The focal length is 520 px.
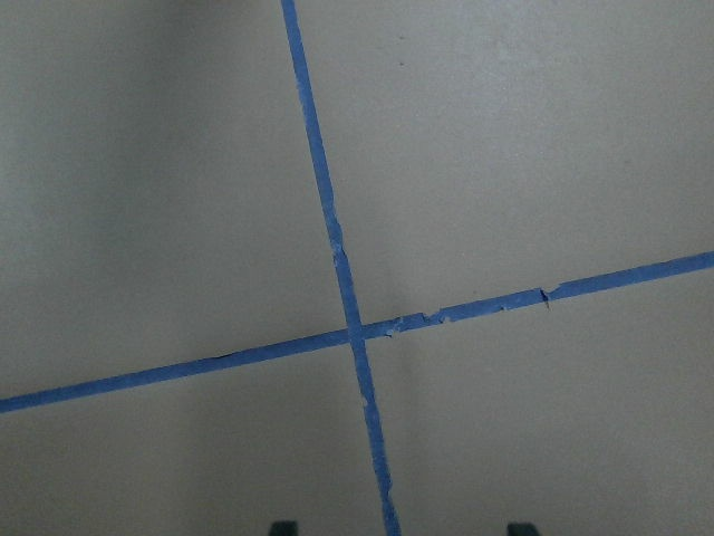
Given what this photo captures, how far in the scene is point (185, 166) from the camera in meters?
0.390

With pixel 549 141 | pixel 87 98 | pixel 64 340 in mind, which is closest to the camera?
pixel 549 141

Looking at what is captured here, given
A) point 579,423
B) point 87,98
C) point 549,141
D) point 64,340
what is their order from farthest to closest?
point 87,98, point 64,340, point 549,141, point 579,423

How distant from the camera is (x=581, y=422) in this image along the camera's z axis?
1.058 ft

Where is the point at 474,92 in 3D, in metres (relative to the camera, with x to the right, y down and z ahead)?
(0.083, -0.124, 0.368)

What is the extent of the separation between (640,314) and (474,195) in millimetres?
130

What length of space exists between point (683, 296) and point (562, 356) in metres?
0.085

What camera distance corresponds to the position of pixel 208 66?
402 mm

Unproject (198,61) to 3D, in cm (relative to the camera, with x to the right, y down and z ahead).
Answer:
(-12.6, -16.0, 40.4)

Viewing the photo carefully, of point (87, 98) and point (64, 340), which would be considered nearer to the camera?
point (64, 340)

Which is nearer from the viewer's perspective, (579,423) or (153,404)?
(579,423)

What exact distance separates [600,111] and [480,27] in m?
0.105

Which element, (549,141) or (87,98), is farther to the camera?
(87,98)

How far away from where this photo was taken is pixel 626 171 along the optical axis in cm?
34.4

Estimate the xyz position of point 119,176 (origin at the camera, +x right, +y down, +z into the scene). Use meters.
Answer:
(-0.183, -0.069, 0.396)

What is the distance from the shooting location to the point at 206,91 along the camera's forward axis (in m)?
0.398

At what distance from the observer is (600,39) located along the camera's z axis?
14.25 inches

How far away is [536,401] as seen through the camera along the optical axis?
1.077 feet

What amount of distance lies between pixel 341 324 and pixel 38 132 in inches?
11.54

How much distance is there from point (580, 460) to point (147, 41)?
1.442ft

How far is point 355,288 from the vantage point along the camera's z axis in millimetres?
357

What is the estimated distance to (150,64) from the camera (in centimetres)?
41.0

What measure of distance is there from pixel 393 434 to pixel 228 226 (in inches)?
7.37
